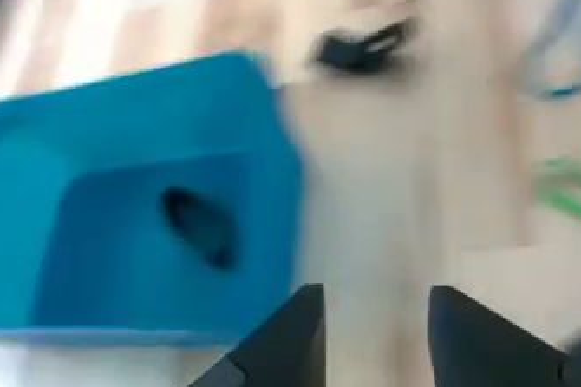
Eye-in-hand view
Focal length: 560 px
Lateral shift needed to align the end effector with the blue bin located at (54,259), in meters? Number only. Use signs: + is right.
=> -0.173
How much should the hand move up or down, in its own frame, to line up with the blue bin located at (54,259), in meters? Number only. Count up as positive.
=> -0.085
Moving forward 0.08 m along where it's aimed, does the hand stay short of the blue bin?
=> yep
